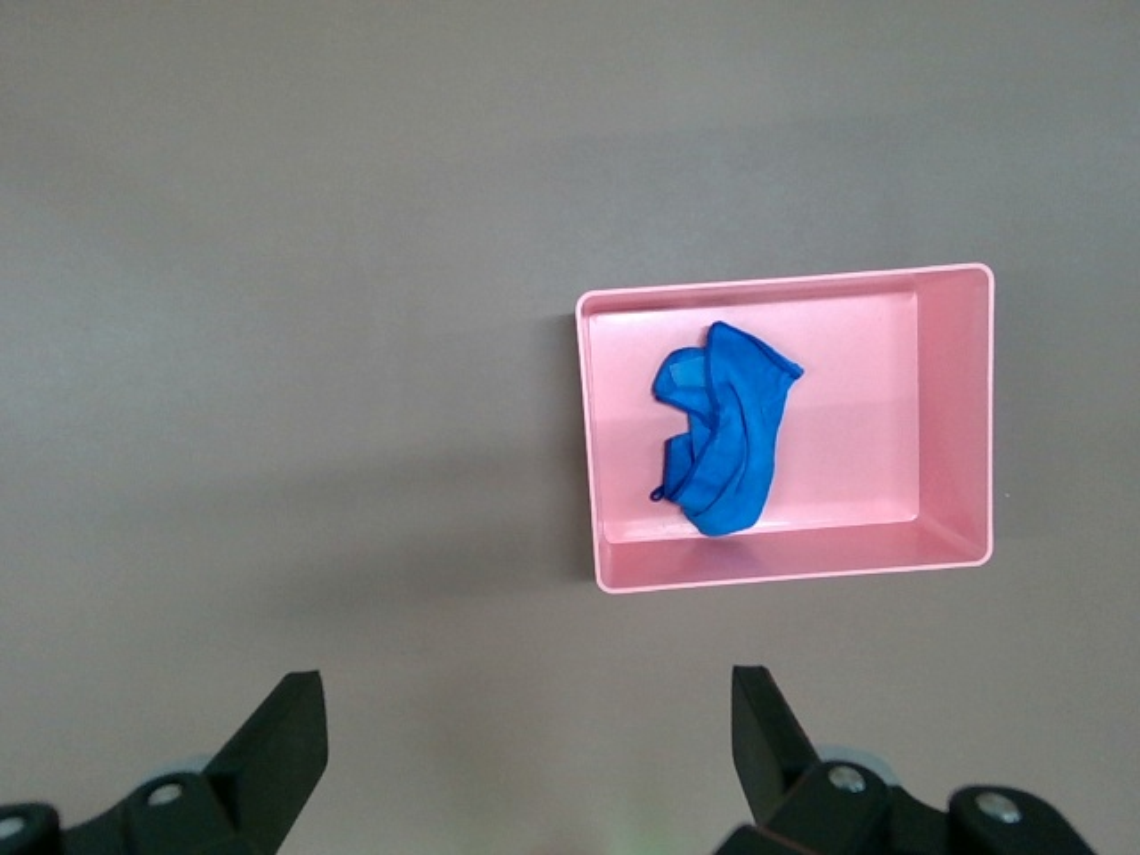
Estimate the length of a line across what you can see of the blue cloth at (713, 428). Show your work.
Real size ~ 17.3 cm
Opposite edges: (688, 516), (741, 331)
Size in the image = sqrt((741 - 688)**2 + (516 - 331)**2) = 192 px
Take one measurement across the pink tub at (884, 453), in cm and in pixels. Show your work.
Real size ~ 33.4 cm
Opposite edges: (587, 443), (991, 414)
Size in the image = sqrt((991 - 587)**2 + (443 - 414)**2) = 405 px
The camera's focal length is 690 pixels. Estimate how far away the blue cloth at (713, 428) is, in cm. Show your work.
Depth = focal length * real size / size in the image = 690 * 17.3 / 192 = 62.2 cm
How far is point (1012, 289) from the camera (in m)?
0.62
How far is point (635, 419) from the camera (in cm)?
64.0
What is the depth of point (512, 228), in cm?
61.5
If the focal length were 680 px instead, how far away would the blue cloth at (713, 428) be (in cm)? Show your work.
Depth = focal length * real size / size in the image = 680 * 17.3 / 192 = 61.3 cm
